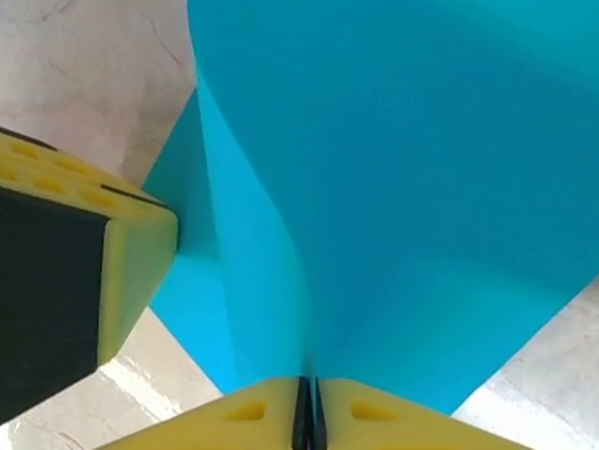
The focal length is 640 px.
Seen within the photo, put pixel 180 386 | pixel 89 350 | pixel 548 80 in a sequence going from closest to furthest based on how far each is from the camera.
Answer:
pixel 548 80
pixel 89 350
pixel 180 386

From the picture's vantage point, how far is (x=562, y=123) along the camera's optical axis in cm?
11.4

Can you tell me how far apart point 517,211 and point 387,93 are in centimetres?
3.5

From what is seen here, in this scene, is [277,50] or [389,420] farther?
[277,50]

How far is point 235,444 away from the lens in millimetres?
73

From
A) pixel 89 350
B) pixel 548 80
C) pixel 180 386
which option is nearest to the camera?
pixel 548 80

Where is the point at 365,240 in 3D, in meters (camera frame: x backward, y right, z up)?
(-0.138, 0.014, -0.003)

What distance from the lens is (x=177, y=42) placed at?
0.162 m

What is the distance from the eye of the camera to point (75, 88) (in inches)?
7.30

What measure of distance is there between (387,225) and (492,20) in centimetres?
4.6

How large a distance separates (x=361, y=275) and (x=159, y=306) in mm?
67

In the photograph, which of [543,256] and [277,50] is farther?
[277,50]

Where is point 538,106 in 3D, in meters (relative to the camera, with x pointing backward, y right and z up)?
(-0.115, 0.044, 0.022)

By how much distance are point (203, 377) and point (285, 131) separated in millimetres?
74

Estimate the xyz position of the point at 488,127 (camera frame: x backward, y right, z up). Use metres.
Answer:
(-0.121, 0.036, 0.019)

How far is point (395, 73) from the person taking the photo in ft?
0.422

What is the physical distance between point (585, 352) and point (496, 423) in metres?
0.025

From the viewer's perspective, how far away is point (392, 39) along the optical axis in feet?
0.420

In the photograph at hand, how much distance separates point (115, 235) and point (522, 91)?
0.086 m

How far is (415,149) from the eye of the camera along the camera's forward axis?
0.424ft

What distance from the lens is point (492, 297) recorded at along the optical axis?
12.7cm

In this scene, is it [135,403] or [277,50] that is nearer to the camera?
[277,50]

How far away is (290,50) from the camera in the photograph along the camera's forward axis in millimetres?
142
